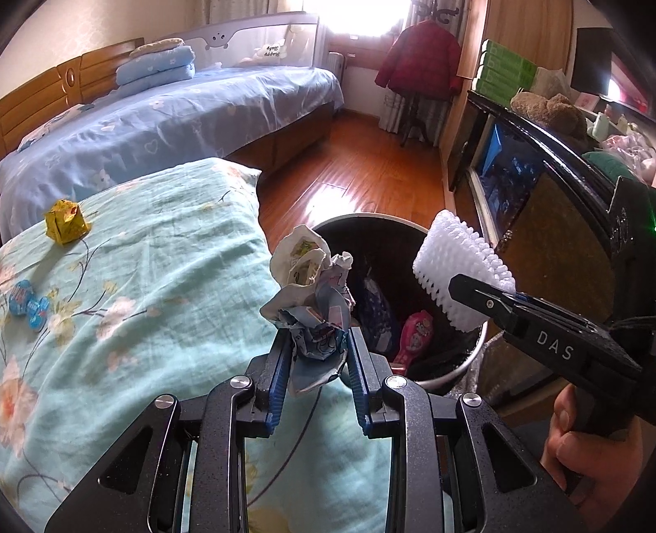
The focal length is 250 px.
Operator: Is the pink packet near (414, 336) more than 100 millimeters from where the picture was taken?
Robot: Yes.
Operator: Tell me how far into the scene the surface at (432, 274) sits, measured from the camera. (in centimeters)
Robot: 18.1 centimeters.
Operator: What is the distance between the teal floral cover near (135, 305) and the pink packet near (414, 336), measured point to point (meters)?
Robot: 0.293 meters.
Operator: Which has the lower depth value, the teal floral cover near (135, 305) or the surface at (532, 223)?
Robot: The teal floral cover near (135, 305).
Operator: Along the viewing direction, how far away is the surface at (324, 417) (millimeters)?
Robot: 124 millimeters.
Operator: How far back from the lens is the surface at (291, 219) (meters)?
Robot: 0.999 meters.
